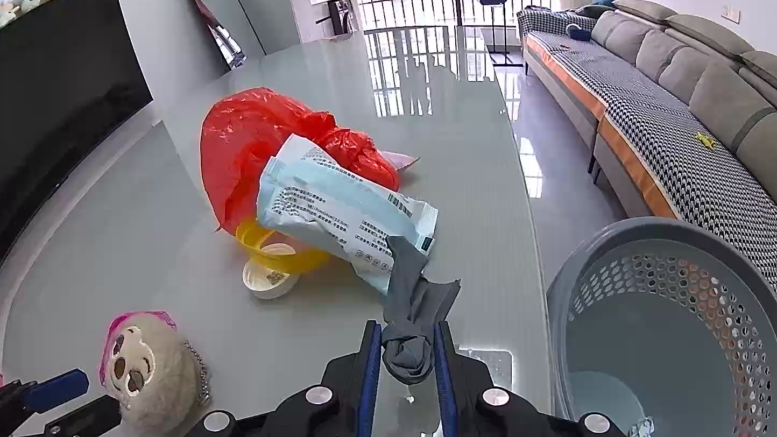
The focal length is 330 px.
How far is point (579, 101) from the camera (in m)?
1.30
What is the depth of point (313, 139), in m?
0.21
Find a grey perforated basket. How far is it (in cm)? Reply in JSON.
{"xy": [673, 374], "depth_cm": 28.1}
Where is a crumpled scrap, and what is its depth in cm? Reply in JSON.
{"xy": [641, 428], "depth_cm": 31.7}
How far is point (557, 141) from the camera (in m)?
1.70
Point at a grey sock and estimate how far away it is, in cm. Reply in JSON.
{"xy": [412, 310], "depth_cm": 13.0}
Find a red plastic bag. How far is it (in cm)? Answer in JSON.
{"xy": [254, 148], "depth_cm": 18.3}
